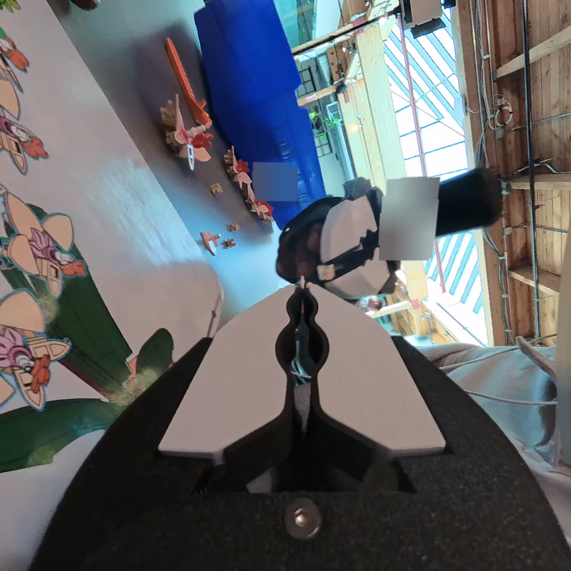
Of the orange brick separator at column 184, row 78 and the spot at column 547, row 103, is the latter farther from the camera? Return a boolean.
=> True
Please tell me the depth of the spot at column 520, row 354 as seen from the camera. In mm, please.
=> Depth: 302 mm.
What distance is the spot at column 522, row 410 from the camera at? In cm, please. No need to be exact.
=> Estimated at 24 cm.
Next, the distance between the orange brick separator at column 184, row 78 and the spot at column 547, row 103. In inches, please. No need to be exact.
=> Somewhere around 175 in.
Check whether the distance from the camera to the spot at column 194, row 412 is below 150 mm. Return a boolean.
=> True
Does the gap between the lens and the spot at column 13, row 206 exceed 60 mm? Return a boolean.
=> True
